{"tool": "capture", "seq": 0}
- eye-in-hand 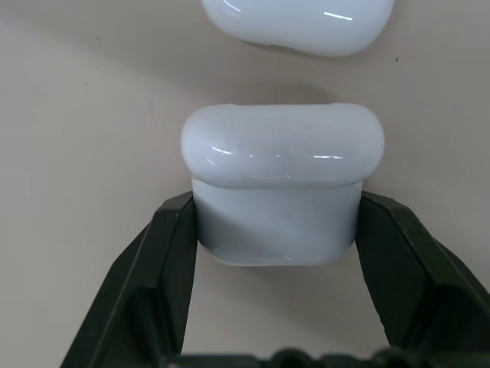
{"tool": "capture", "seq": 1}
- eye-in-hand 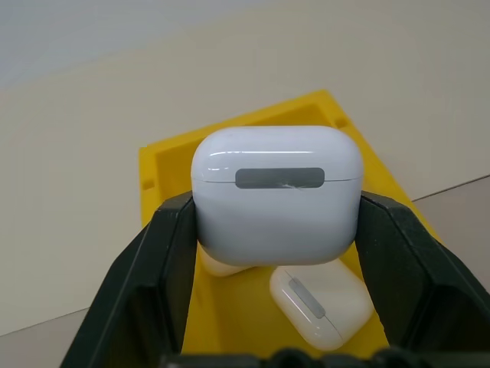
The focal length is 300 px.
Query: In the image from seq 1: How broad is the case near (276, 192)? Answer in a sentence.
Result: That'd be about 1.9 inches.
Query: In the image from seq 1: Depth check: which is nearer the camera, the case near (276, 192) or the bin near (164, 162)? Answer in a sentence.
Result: That's the case.
